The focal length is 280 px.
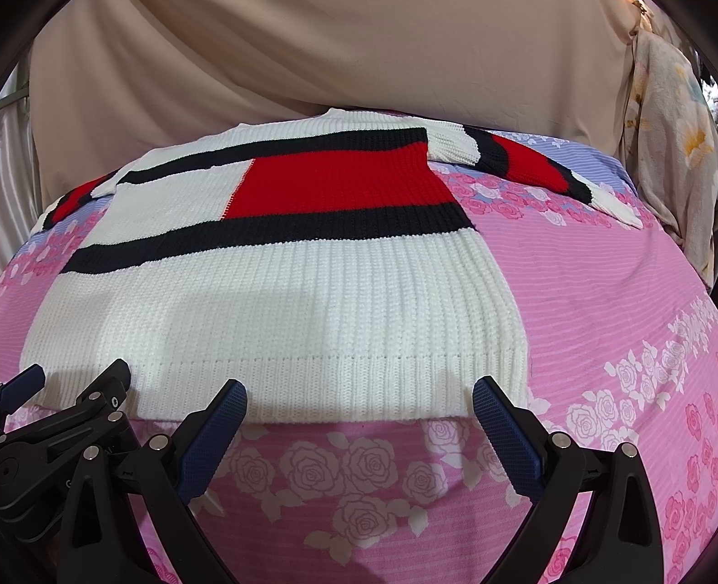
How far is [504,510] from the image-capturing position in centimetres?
8.5

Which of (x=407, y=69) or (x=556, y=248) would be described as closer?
(x=556, y=248)

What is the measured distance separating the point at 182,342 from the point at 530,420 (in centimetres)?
17.0

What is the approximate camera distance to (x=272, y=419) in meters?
0.116

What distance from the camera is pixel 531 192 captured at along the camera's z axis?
0.297 metres

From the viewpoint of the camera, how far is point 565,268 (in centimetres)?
21.0

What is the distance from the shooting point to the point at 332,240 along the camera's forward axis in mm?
188

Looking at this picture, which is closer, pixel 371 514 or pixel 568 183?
pixel 371 514

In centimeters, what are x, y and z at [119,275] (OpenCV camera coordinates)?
(-19.4, -1.5, 16.6)

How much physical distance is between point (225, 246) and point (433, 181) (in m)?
0.193

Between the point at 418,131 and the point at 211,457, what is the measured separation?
0.408 metres

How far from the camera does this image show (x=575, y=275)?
0.666ft

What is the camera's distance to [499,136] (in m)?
0.369

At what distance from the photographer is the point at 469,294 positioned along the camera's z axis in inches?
6.03

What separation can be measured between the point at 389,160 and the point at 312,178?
90 mm

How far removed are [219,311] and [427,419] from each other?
0.422 feet

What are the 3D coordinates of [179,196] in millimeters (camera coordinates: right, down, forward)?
(-194, -105, 247)

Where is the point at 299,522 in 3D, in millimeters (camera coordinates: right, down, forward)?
(-25, 97, 87)

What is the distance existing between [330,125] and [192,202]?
0.225 meters

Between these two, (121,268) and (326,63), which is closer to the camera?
(121,268)

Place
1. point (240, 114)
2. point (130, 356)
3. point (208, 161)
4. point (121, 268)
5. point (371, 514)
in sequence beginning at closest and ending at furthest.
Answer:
point (371, 514)
point (130, 356)
point (121, 268)
point (208, 161)
point (240, 114)

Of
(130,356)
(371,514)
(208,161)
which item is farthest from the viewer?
(208,161)

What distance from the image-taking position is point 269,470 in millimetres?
102
